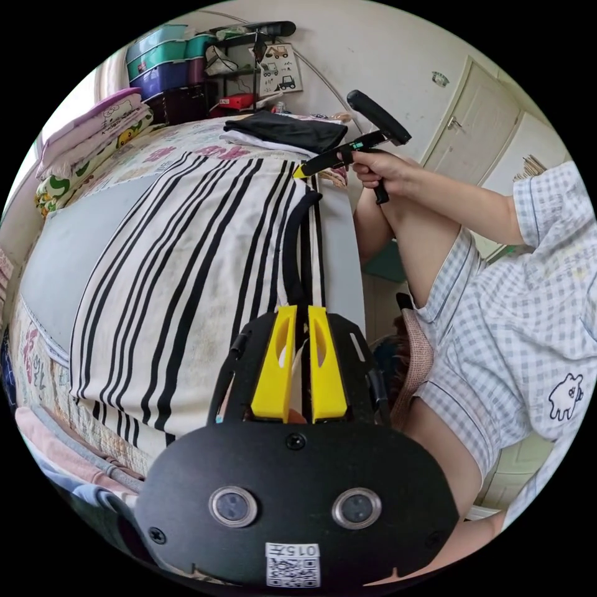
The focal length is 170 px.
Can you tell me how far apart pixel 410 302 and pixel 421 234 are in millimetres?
224

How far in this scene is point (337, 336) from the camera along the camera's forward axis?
96 mm

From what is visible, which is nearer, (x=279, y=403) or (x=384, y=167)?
(x=279, y=403)

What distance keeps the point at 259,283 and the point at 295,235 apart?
0.101 m

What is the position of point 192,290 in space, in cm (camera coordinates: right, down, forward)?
(-14.5, -1.9, 21.0)

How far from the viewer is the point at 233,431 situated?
0.047 metres

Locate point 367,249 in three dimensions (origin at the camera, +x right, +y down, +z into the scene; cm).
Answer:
(23.3, -18.6, 55.4)

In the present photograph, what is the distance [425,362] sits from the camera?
0.373m

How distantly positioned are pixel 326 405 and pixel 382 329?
34.63 inches

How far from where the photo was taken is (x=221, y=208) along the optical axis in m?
0.270

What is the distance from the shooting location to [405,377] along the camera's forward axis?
15.23 inches

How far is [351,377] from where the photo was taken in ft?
0.240

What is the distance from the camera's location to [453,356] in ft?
0.943

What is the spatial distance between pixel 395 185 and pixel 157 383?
0.484 metres

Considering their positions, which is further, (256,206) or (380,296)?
(380,296)

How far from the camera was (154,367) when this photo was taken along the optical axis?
0.530 feet

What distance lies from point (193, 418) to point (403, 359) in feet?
1.616

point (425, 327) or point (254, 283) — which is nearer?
point (254, 283)

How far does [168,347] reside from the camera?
0.176m

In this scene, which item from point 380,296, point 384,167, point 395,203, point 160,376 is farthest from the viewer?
point 380,296

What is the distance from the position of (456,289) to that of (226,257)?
46.3cm

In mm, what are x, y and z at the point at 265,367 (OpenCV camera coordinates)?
(-16, 30, 77)

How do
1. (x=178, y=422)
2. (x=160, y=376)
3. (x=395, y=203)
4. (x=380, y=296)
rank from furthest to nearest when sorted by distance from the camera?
(x=380, y=296), (x=395, y=203), (x=160, y=376), (x=178, y=422)
